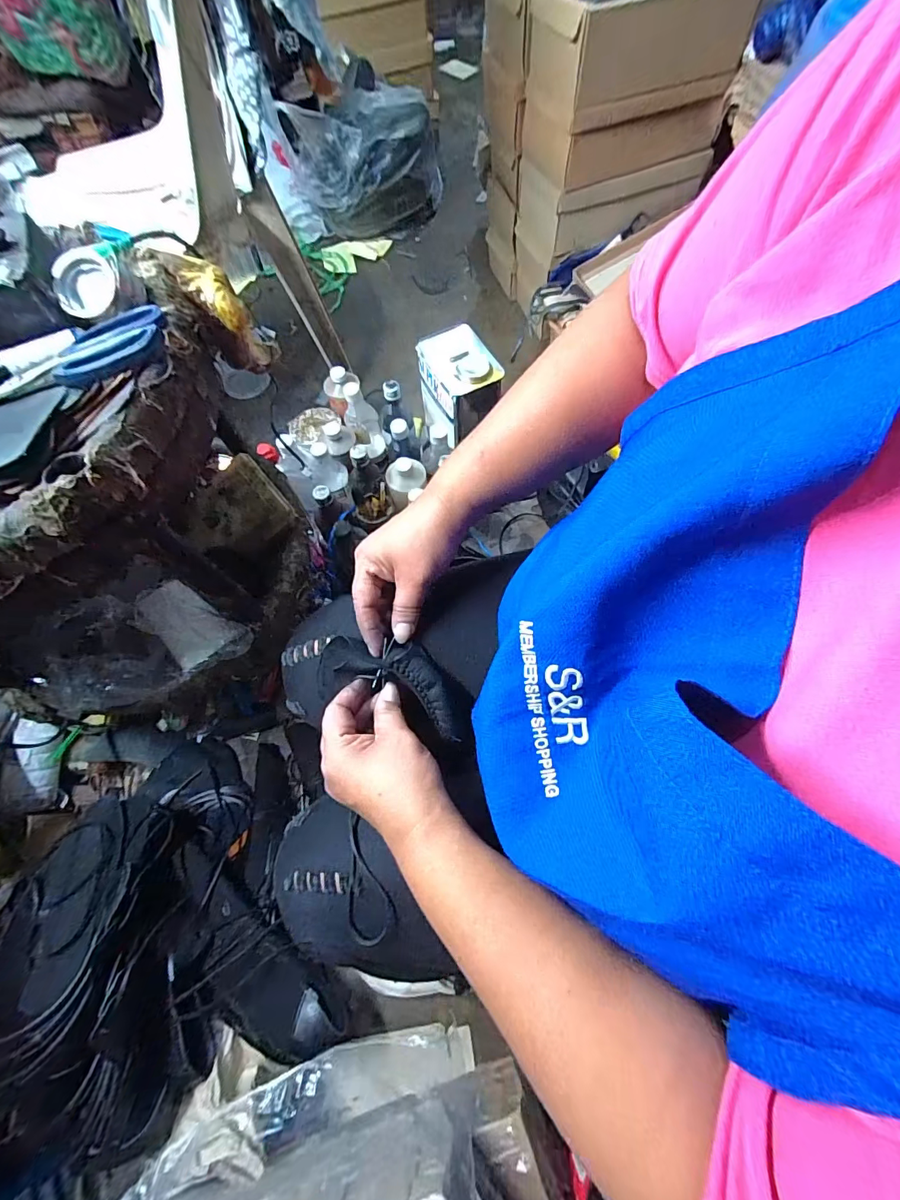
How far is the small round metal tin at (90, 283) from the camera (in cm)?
33.5
